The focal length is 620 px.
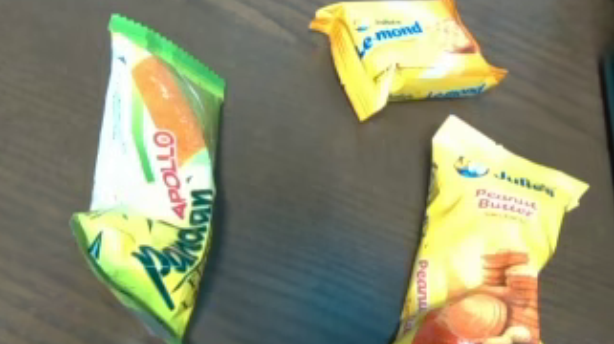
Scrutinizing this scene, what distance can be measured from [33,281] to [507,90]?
0.244 m

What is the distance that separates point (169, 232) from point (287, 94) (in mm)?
107

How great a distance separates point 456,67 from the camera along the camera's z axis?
11.53 inches

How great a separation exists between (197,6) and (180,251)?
0.498 ft

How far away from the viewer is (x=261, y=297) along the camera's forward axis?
224 millimetres

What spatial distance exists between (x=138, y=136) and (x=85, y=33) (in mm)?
88

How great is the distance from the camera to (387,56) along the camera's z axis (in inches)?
11.12

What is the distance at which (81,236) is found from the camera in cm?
17.9

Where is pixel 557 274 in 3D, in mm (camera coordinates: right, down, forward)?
(103, 42, 267)

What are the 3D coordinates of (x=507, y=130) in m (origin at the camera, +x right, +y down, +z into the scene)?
(0.096, -0.020, 0.309)

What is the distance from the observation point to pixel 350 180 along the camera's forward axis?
26.6 cm

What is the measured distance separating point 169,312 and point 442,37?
0.604 feet

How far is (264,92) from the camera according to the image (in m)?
0.282

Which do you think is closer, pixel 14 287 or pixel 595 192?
pixel 14 287

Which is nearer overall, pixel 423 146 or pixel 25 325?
pixel 25 325

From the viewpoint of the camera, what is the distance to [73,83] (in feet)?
0.839

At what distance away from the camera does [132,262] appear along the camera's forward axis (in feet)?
0.597

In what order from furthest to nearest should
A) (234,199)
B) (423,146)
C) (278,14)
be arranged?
(278,14) → (423,146) → (234,199)

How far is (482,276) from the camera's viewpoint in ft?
0.726

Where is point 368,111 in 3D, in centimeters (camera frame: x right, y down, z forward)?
(2.6, -2.7, 28.0)

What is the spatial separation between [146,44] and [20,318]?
4.36 inches

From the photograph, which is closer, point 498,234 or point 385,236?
point 498,234

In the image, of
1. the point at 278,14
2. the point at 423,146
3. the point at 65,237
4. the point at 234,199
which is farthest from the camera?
the point at 278,14
